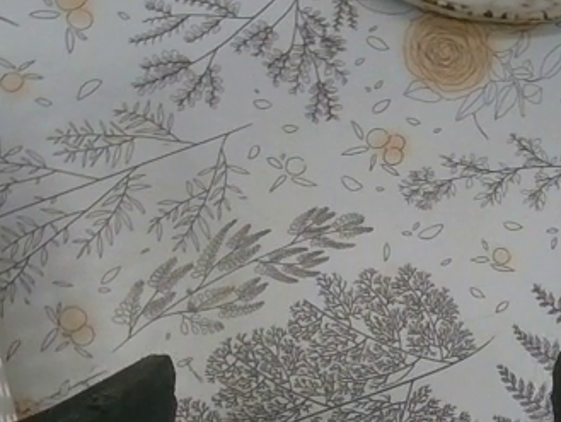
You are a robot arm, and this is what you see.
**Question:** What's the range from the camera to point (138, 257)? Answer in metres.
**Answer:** 0.273

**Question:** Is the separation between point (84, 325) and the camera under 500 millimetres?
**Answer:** Yep

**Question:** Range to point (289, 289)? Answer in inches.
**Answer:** 10.7

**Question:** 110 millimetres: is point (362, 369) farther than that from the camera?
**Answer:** Yep

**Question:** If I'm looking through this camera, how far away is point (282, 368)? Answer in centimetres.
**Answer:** 26.5

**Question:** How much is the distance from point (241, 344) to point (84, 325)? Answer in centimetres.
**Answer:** 6.0

